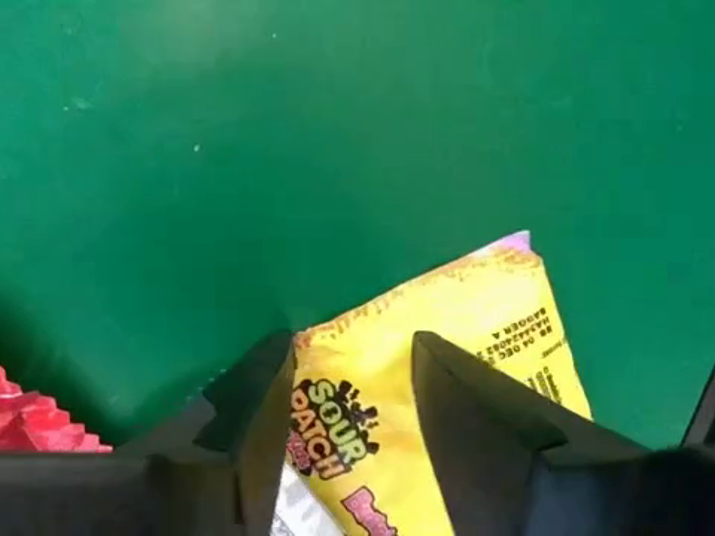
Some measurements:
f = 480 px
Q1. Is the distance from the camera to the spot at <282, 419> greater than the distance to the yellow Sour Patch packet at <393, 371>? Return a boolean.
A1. False

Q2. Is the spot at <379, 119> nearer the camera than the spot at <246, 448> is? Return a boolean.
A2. False

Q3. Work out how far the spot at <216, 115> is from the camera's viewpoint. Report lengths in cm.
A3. 8.4 cm

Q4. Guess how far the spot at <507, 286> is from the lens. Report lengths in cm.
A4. 11.4 cm

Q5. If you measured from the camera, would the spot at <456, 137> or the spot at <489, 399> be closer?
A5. The spot at <489, 399>

